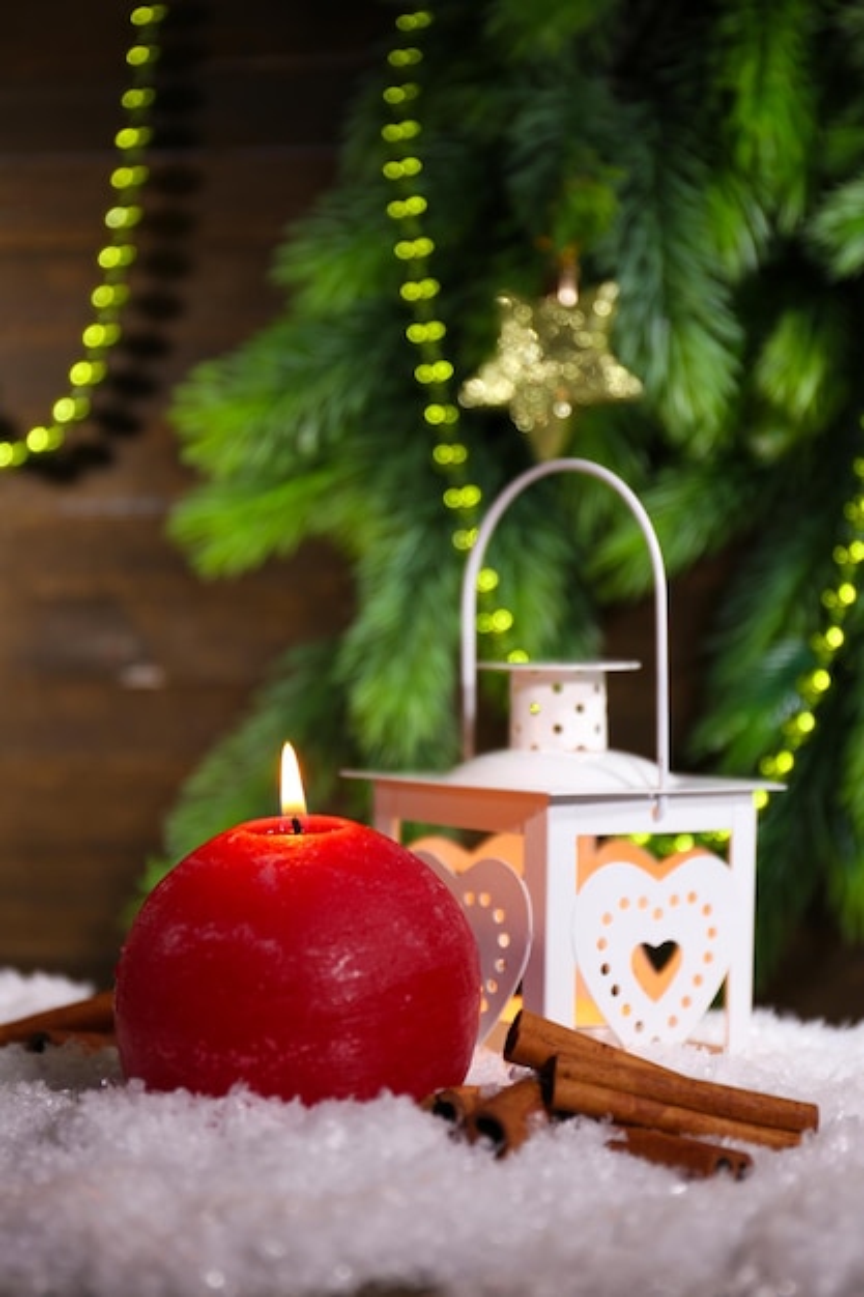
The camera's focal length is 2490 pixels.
Query: Has the cinnamon stick at (649, 1078) got more than 90 centimeters of space between it and the camera? Reply YES or NO.
Result: NO.
Query: Is the gold star ornament farther from the camera than the red candle, or is it the other way around?
Result: gold star ornament
Query: Who is nearer to the camera, the heart-shaped cutout at (490, 923) or pixel (297, 123)?
Result: heart-shaped cutout at (490, 923)
